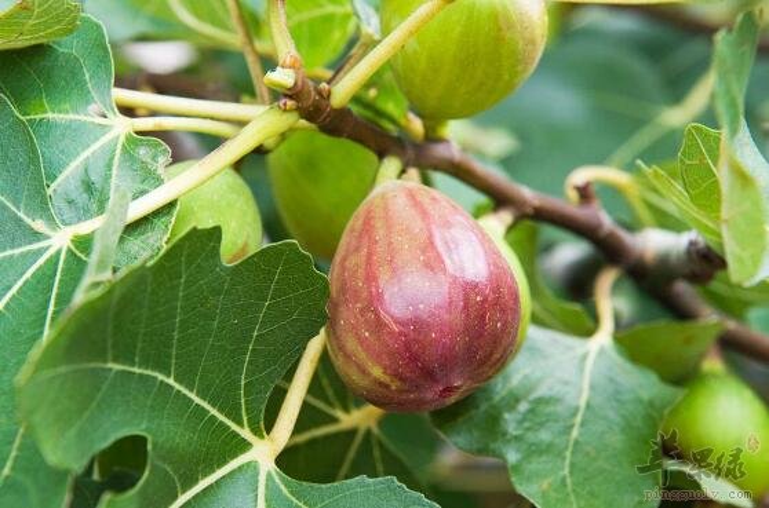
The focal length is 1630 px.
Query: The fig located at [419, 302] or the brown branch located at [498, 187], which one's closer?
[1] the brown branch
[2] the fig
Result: 2
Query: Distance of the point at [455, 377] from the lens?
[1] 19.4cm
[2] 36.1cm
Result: 2
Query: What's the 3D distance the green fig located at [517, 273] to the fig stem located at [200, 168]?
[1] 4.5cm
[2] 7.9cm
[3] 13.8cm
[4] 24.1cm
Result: 2
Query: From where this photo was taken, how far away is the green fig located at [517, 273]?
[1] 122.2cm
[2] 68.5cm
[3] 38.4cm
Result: 3
